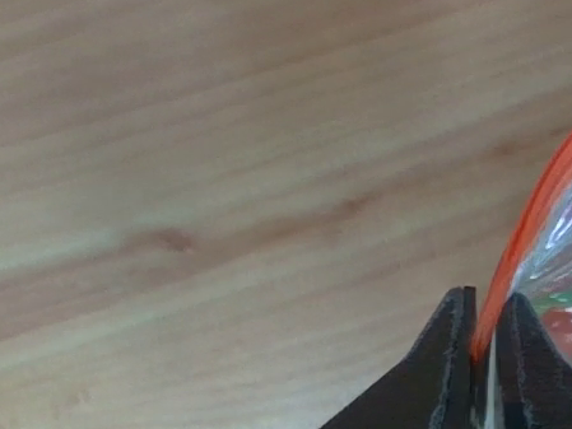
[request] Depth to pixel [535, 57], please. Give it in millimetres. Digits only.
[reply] 265
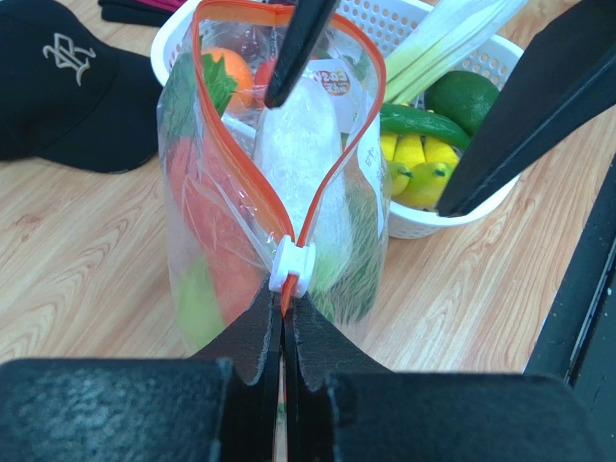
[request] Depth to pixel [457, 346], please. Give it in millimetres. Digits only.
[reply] 372
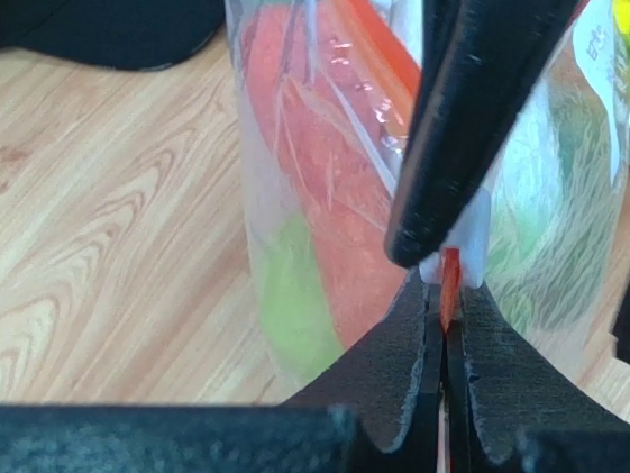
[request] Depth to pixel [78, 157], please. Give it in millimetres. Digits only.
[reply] 449
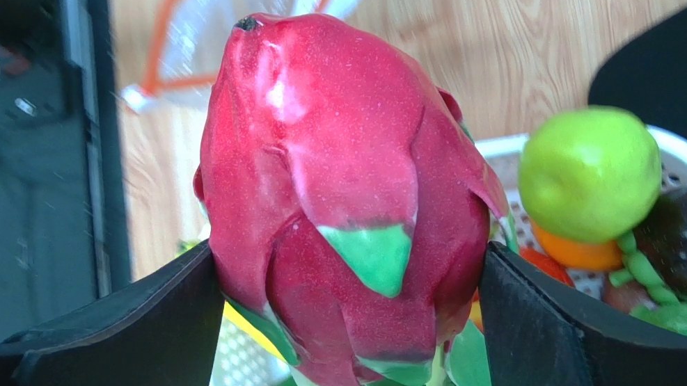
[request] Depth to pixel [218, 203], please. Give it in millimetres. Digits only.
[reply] 114
